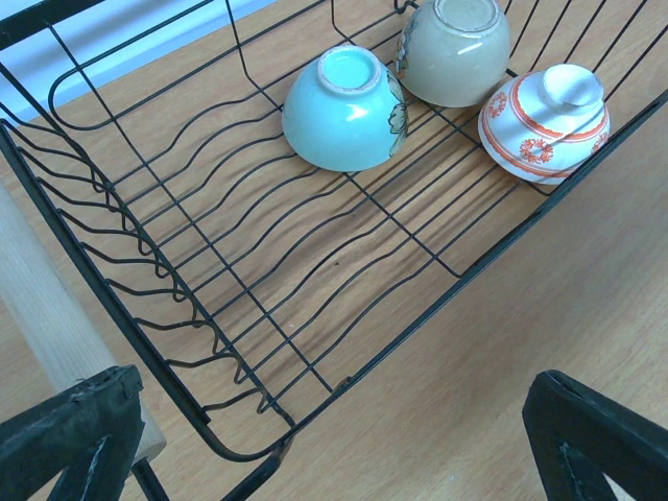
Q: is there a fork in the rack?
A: no, there's no fork in the rack.
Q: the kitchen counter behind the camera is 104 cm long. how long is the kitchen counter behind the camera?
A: it's 104 cm long.
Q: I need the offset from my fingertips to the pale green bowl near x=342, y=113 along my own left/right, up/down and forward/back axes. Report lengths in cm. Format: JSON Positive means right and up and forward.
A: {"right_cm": 0.5, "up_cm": 2.5, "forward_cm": 27.6}
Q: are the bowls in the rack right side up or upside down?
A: they're upside down.
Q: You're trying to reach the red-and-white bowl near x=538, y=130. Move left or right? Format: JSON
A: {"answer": "right"}
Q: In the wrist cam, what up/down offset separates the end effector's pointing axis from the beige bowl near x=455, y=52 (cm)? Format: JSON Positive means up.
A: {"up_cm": 7.0}
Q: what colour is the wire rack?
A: black
